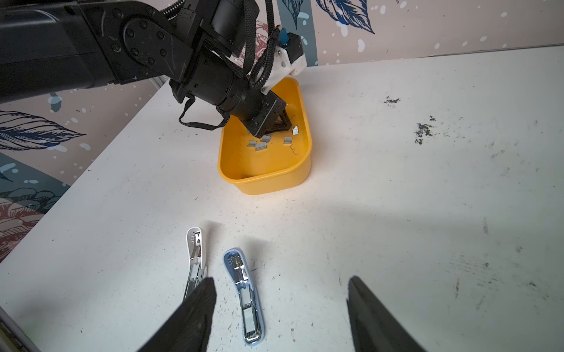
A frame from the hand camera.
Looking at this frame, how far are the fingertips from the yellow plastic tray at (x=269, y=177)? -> 8.2 inches
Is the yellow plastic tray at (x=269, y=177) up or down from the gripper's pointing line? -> down
